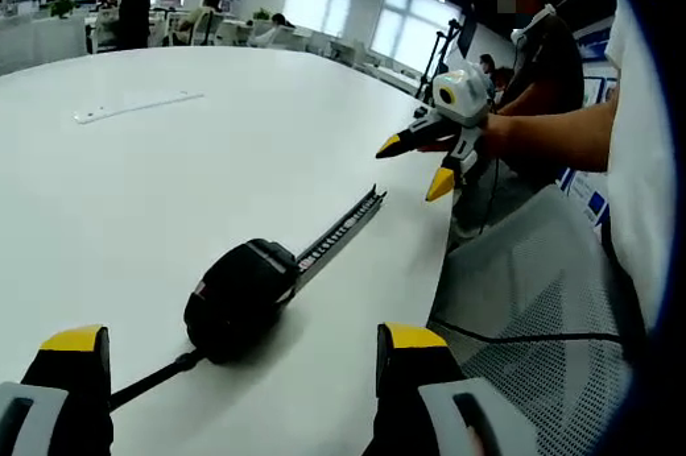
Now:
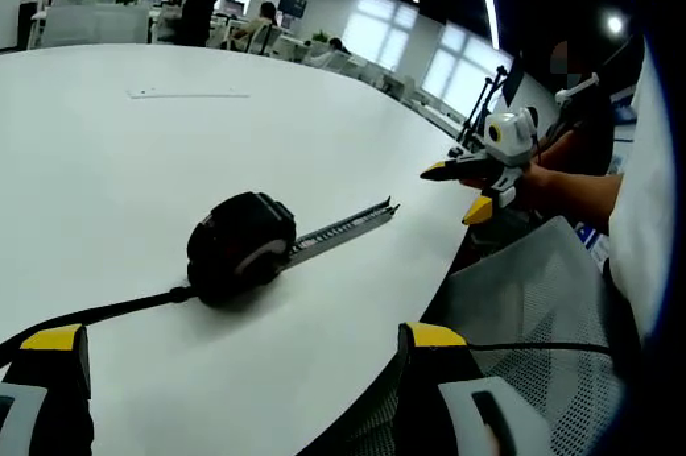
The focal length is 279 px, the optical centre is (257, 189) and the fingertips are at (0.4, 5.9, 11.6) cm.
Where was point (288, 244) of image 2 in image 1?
[290, 288]
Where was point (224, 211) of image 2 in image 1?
[213, 275]
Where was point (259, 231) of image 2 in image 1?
[261, 286]
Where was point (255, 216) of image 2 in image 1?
[256, 274]
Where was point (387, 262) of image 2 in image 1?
[385, 260]
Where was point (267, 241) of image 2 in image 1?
[276, 298]
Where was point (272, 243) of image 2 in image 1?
[280, 297]
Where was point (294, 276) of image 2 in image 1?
[300, 304]
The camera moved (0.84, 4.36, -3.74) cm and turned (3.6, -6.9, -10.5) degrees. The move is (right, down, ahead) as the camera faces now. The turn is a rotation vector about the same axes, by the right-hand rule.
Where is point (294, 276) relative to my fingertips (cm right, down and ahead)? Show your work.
Match in image 1: (300, 304)
Lens distortion: too large to triangulate
Estimated depth ≈ 26.5 cm
Right of the camera ≈ 3.7 cm
Down from the camera ≈ 8.6 cm
Offset = (right, down, depth) - fingertips = (3.7, 8.6, 26.5) - (0.4, 5.9, 11.6) = (3.3, 2.7, 14.9) cm
Would closing now pinch that exact spot? no
